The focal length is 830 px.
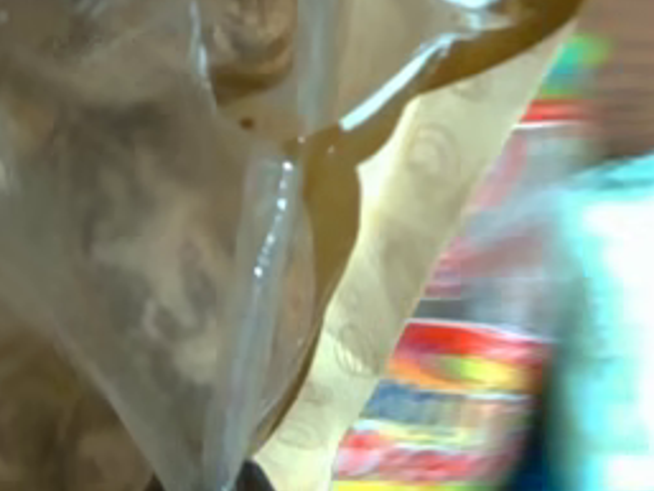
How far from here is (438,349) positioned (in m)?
0.251

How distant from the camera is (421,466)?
0.862ft

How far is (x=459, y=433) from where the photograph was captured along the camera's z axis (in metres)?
0.261

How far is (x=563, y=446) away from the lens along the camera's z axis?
31.4 centimetres

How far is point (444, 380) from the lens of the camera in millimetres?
252

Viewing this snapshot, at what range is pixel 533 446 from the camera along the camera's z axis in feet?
1.059

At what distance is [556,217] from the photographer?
282 mm

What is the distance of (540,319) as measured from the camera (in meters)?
0.277

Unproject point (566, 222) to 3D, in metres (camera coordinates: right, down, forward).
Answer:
(0.078, -0.008, 0.288)

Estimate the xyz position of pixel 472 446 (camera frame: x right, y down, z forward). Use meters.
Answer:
(0.043, 0.062, 0.267)

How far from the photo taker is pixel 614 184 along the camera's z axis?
12.39 inches

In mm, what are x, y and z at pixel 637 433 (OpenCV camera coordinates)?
(107, 66, 311)
